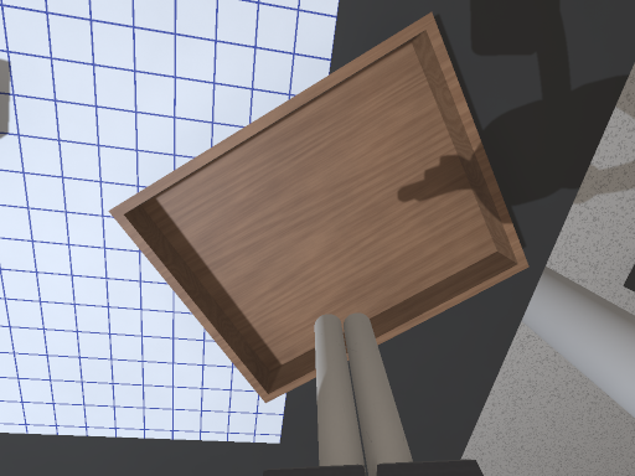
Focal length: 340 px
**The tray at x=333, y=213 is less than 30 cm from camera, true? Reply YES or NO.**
YES

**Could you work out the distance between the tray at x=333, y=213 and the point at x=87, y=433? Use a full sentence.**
distance from the tray at x=333, y=213 to the point at x=87, y=433 is roughly 28.4 cm

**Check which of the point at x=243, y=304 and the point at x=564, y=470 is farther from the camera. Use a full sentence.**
Depth comparison of the point at x=243, y=304 and the point at x=564, y=470: the farther is the point at x=564, y=470.

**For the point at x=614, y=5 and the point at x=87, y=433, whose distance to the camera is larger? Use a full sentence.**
Between the point at x=614, y=5 and the point at x=87, y=433, the more distant from the lens is the point at x=87, y=433.

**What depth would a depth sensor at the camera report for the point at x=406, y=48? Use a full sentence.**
The camera is separated from the point at x=406, y=48 by 21.2 cm.

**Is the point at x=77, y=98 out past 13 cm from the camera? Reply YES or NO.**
YES

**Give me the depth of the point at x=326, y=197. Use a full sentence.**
The distance from the camera to the point at x=326, y=197 is 23.9 cm.

